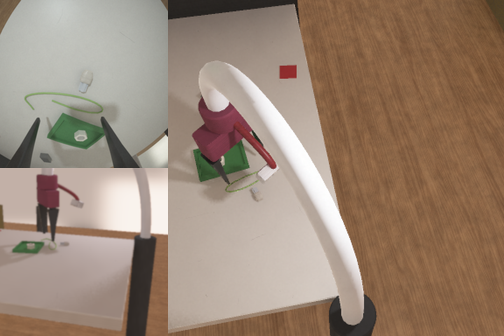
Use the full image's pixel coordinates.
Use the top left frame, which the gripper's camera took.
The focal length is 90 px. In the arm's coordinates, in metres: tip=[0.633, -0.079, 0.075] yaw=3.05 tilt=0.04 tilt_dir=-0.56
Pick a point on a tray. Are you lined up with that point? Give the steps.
Tray: pixel (70, 128)
Going straight down, the gripper lands at: (70, 108)
Gap right in the picture ~ 0.000 m
Gap up in the picture ~ -0.056 m
Picture right, in the arm's axes = (cos(yaw), sin(yaw)) = (cos(3.05), sin(3.05)) = (-0.996, 0.091)
Picture up, in the arm's axes = (-sin(yaw), cos(yaw)) = (-0.091, -0.996)
Move = gap right * picture right + gap up * picture up = 0.000 * (-0.996, 0.091) + (-0.056) * (-0.091, -0.996) = (0.005, 0.056) m
Target = tip + move = (0.633, -0.079) + (0.005, 0.056) = (0.638, -0.023) m
Length of the move = sqrt(0.005**2 + 0.056**2) = 0.056 m
Lined up (within 0.02 m)? 0.056 >= 0.02, so no
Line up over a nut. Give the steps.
Nut: pixel (80, 133)
Going straight down, the gripper lands at: (70, 108)
Gap right in the picture ~ 0.021 m
Gap up in the picture ~ -0.060 m
Picture right, in the arm's axes = (cos(yaw), sin(yaw)) = (cos(3.05), sin(3.05)) = (-0.996, 0.091)
Picture up, in the arm's axes = (-sin(yaw), cos(yaw)) = (-0.091, -0.996)
Move = gap right * picture right + gap up * picture up = 0.021 * (-0.996, 0.091) + (-0.060) * (-0.091, -0.996) = (-0.015, 0.062) m
Target = tip + move = (0.633, -0.079) + (-0.015, 0.062) = (0.618, -0.017) m
Length of the move = sqrt((-0.015)**2 + 0.062**2) = 0.064 m
Already lined up (within 0.02 m)? 0.064 >= 0.02, so no
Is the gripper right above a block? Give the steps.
Block: pixel (45, 158)
Going straight down, the gripper lands at: (70, 108)
Gap right in the picture ~ -0.085 m
Gap up in the picture ~ -0.208 m
Picture right, in the arm's axes = (cos(yaw), sin(yaw)) = (cos(3.05), sin(3.05)) = (-0.996, 0.091)
Picture up, in the arm's axes = (-sin(yaw), cos(yaw)) = (-0.091, -0.996)
Move = gap right * picture right + gap up * picture up = -0.085 * (-0.996, 0.091) + (-0.208) * (-0.091, -0.996) = (0.104, 0.199) m
Target = tip + move = (0.633, -0.079) + (0.104, 0.199) = (0.737, 0.120) m
Length of the move = sqrt(0.104**2 + 0.199**2) = 0.225 m
Lined up (within 0.02 m)? 0.225 >= 0.02, so no
